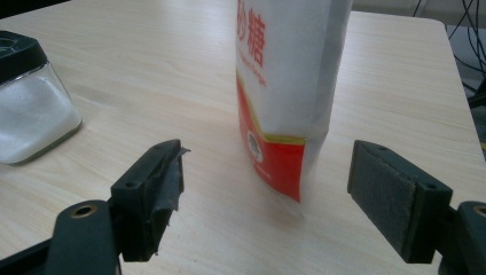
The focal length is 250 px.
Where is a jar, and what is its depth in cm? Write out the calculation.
Pixel: (31, 108)
Edge pixels: (40, 46), (40, 152)
Size in the image = 152 - 46 = 106 px
Physical size ~ 8.8 cm
Distance = focal length * physical size / size in the image = 250 * 8.8 / 106 = 20.8 cm
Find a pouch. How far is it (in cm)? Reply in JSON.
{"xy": [281, 86], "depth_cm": 11.4}
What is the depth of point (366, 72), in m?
0.315
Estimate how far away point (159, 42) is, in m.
0.395
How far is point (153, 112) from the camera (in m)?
0.259
